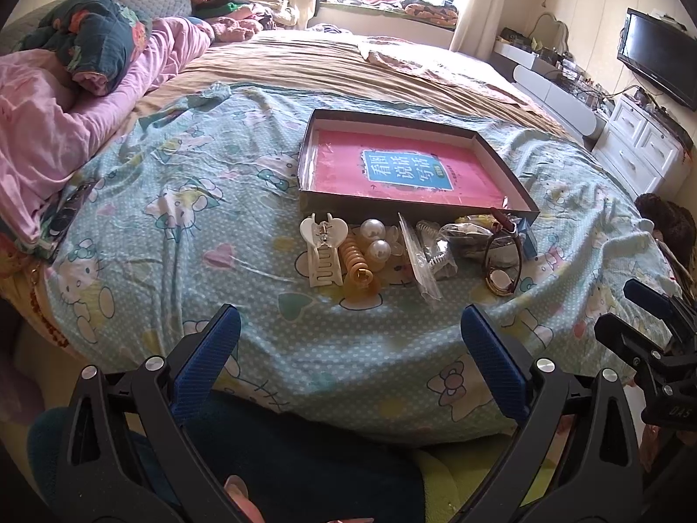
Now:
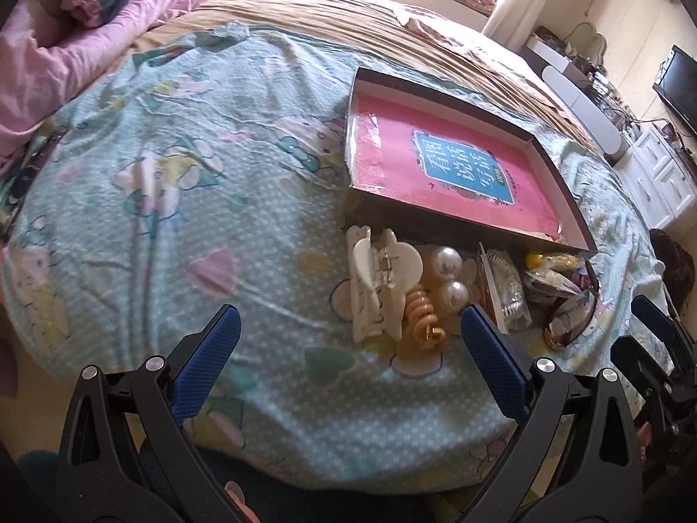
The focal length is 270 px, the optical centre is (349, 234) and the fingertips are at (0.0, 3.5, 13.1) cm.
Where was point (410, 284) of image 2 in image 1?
[339, 241]
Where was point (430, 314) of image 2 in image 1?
[360, 262]
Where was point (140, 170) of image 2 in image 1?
[164, 201]
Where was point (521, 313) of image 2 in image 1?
[446, 261]
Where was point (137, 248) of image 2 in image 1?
[167, 248]
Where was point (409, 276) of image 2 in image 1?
[339, 236]
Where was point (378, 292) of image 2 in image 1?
[319, 249]
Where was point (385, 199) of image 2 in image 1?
[326, 194]
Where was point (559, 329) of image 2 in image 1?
[504, 280]
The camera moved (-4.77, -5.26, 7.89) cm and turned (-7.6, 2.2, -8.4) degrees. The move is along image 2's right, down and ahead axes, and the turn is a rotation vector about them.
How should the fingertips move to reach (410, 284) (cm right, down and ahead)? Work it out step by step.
Match in image 1: (339, 241)
Lens distortion: small
With the camera's turn undone = (339, 241) rotated by (7.6, -2.2, 8.4) degrees = (330, 203)
Disparity in y = 203 - 284 = -81 px
Pixels from centre = 203 - 234 = -31 px
Depth = (focal length × move down - pixels from centre × move ahead) / disparity = (270 × (-5.26) - (-31) × 7.89) / (-81) = (-1420.2 - (-244.59)) / (-81) = -1175.61 / (-81) = 14.5 cm
Right of the camera = (x - centre x) × depth / focal length = (410 - 349) × 14.5 / 270 = 3.3 cm
Down from the camera = (y - centre y) × depth / focal length = (284 - 234) × 14.5 / 270 = 2.7 cm
Offset = (right, down, depth) - fingertips = (3.3, 2.7, 14.5) - (0.0, 3.5, 13.1) = (3.3, -0.8, 1.4) cm
Between the fingers? no
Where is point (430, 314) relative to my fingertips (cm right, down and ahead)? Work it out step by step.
Match in image 1: (360, 262)
Lens distortion: small
With the camera's turn undone = (360, 262) rotated by (7.6, -2.2, 8.4) degrees = (348, 227)
Disparity in y = 227 - 314 = -87 px
Pixels from centre = 227 - 234 = -7 px
Depth = (focal length × move down - pixels from centre × move ahead) / disparity = (270 × (-5.26) - (-7) × 7.89) / (-87) = (-1420.2 - (-55.23)) / (-87) = -1364.97 / (-87) = 15.7 cm
Right of the camera ≈ 5.0 cm
Down from the camera ≈ 4.9 cm
Offset = (right, down, depth) - fingertips = (5.0, 4.9, 15.7) - (0.0, 3.5, 13.1) = (5.0, 1.4, 2.6) cm
Between the fingers? no
